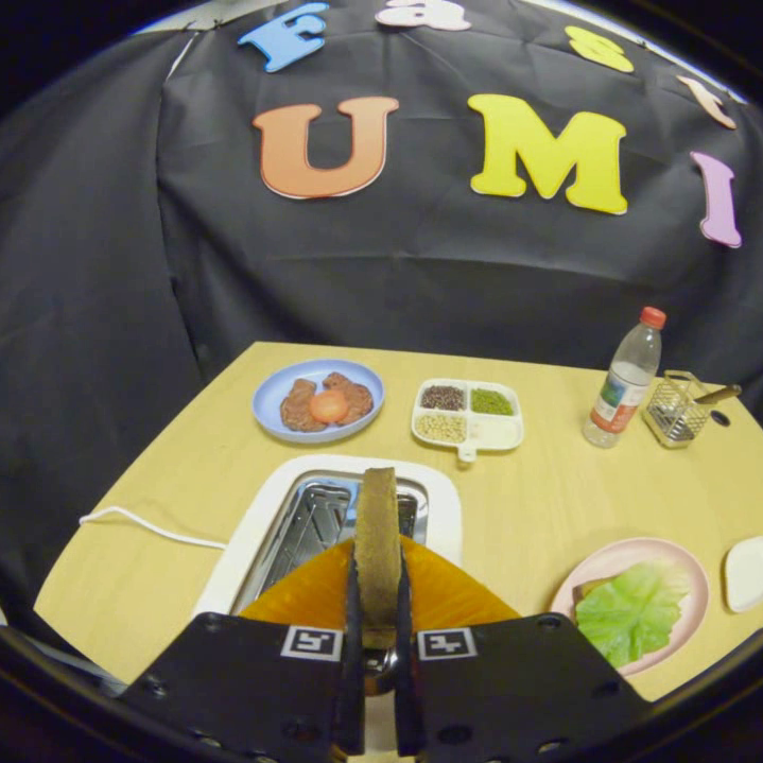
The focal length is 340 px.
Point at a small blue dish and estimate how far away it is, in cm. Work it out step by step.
Position in the image: (313, 369)
Edge pixels: (253, 401), (383, 401)
Span in pixels = 383 - 253 = 130 px
Real span ~ 20.3 cm
Distance = focal length * real span / span in pixels = 340 * 20.3 / 130 = 53.1 cm
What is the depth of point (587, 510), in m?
0.334
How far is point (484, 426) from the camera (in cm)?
46.2
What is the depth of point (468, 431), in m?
0.451
